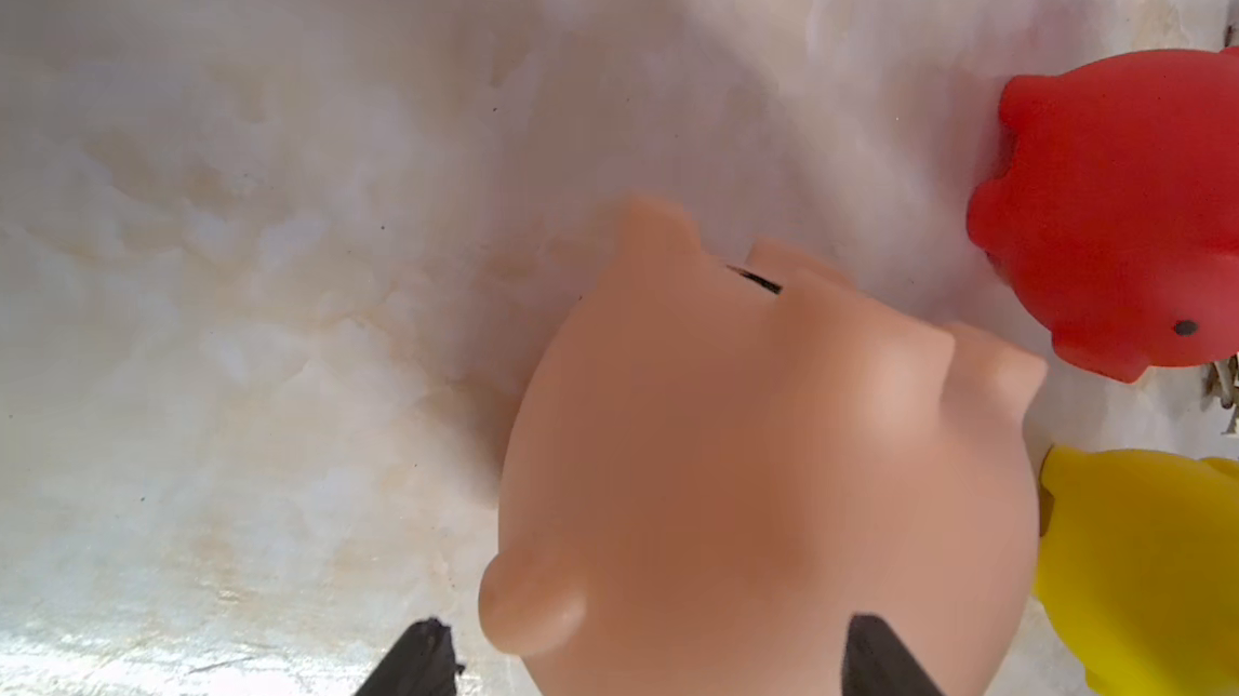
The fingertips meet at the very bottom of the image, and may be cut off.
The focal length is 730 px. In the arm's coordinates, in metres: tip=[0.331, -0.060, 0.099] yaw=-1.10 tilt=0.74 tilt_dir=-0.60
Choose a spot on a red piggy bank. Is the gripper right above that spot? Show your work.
Red piggy bank: pixel (1146, 219)
Where the gripper would land: (512, 551)
Offset right in the picture ≈ 0.234 m
Offset up in the picture ≈ 0.039 m
Picture right, in the arm's axes = (cos(yaw), sin(yaw)) = (cos(-1.10), sin(-1.10)) = (0.454, -0.891)
Picture up, in the arm's axes = (-sin(yaw), cos(yaw)) = (0.891, 0.454)
Move = offset right × picture right + offset up × picture up = 0.234 × (0.454, -0.891) + 0.039 × (0.891, 0.454) = (0.141, -0.191) m
Target = tip + move = (0.331, -0.060) + (0.141, -0.191) = (0.472, -0.251) m
Length of the move = √(0.141² + (-0.191)²) = 0.237 m
Lined up (within 0.02 m)? 0.237 ≥ 0.02, so no
